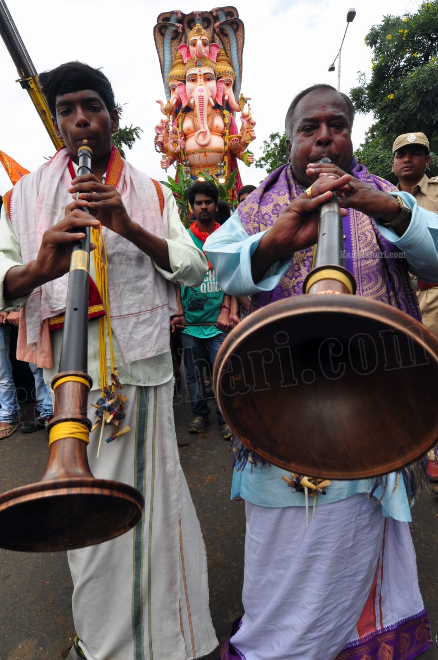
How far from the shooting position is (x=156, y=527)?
160 centimetres

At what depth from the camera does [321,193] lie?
111cm

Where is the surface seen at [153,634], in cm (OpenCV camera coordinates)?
(-26, 121, 163)

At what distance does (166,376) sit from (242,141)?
7962mm

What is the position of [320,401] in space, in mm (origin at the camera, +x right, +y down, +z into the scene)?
(260, 180, 1020)

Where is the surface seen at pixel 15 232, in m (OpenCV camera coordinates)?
(-0.79, -0.38, 1.49)

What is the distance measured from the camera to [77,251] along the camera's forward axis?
1183mm

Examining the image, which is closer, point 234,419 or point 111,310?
point 234,419

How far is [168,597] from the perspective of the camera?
1.63 meters

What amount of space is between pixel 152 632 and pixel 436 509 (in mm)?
1992

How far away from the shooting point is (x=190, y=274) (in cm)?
153

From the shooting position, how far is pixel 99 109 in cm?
144

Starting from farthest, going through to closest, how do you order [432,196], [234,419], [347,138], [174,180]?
[174,180], [432,196], [347,138], [234,419]

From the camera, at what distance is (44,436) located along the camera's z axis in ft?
13.7

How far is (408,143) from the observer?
3.29m

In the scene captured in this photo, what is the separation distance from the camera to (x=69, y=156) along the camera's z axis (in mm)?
1569

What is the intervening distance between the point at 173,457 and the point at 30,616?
4.11 feet

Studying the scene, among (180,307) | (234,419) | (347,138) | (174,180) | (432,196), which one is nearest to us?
(234,419)

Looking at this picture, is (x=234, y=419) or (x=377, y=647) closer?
(x=234, y=419)

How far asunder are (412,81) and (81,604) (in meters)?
15.5

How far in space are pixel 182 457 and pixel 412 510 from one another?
1810 mm

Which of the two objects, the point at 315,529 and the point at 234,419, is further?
the point at 315,529

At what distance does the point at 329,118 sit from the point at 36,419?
434 cm
